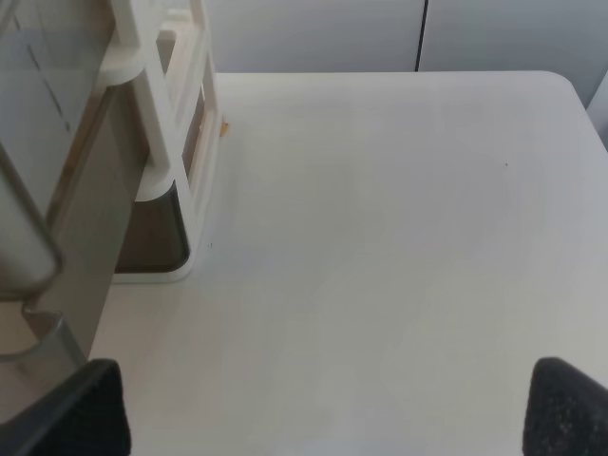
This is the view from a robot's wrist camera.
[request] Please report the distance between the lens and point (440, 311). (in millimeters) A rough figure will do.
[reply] 444mm.
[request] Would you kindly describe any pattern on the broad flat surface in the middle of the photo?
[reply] Plain, with no obvious pattern.
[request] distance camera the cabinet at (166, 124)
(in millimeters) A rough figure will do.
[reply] 384mm.
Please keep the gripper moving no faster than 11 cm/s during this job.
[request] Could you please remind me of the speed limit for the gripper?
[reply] The gripper's speed limit is 11 cm/s.
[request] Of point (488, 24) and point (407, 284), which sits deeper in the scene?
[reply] Point (488, 24).
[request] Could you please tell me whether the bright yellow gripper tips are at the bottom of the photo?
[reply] They're there, but black, not yellow.
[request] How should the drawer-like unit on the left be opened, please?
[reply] Pull gently and straight.
